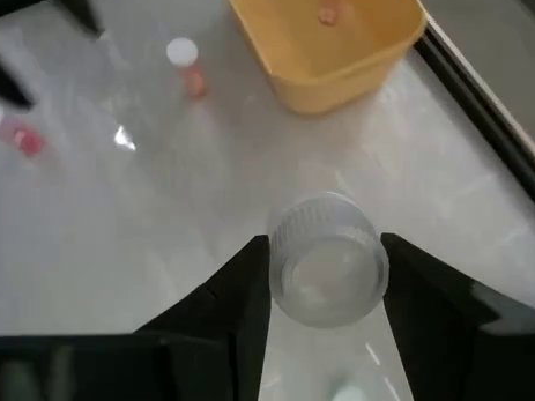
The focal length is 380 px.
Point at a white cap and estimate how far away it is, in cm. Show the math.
Location: (181, 52)
Opposite edges: (166, 52), (197, 52)
Span in the image = 197 - 166 = 31 px
Actual span ≈ 2.6 cm
Distance = focal length × actual span / span in the image = 380 × 2.6 / 31 = 31.9 cm
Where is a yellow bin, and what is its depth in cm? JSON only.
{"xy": [349, 47], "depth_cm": 39.9}
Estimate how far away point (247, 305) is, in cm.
6.7
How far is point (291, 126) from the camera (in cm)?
37.2
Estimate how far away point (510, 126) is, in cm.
35.7
